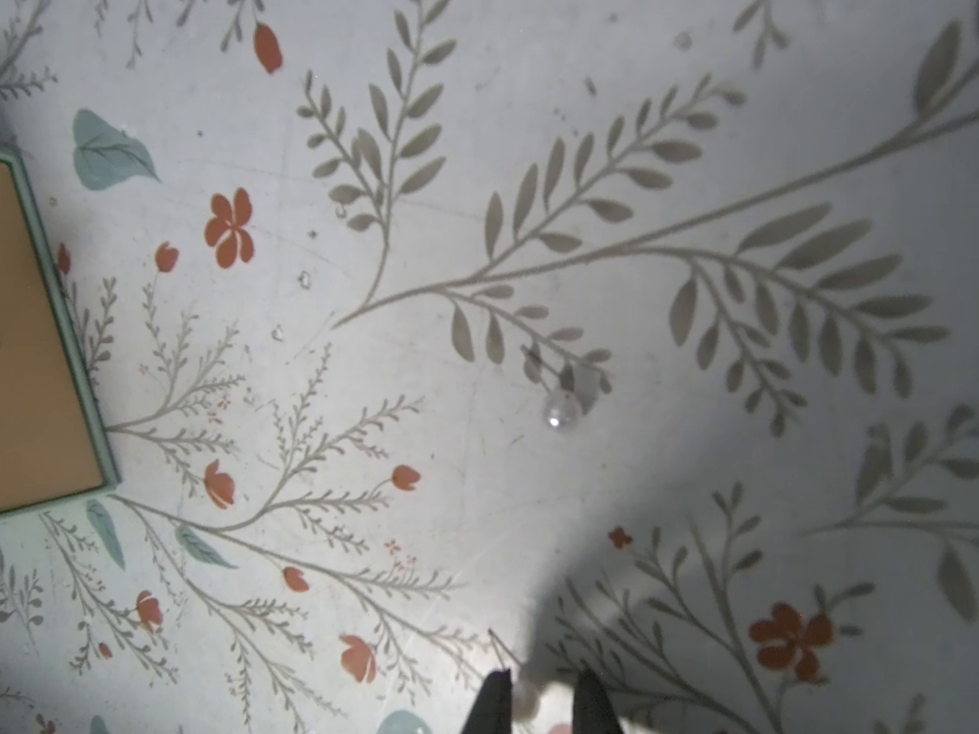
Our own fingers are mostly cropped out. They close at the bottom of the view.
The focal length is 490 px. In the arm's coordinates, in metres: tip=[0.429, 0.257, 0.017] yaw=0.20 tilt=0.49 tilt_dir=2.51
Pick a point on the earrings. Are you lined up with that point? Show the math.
Earrings: at (525, 700)
Where the gripper would land: (558, 683)
Gap right in the image ≈ -0.007 m
Gap up in the image ≈ -0.006 m
Image right, in the arm's axes = (cos(yaw), sin(yaw)) = (cos(0.20), sin(0.20)) = (0.980, 0.199)
Image up, in the arm's axes = (-sin(yaw), cos(yaw)) = (-0.199, 0.980)
Move = gap right × image right + gap up × image up = -0.007 × (0.980, 0.199) + (-0.006) × (-0.199, 0.980) = (-0.006, -0.007) m
Goal = tip + move = (0.429, 0.257) + (-0.006, -0.007) = (0.423, 0.250) m
Distance to move = √((-0.006)² + (-0.007)²) = 0.009 m
Lined up (within 0.02 m)? 0.009 < 0.02, so yes
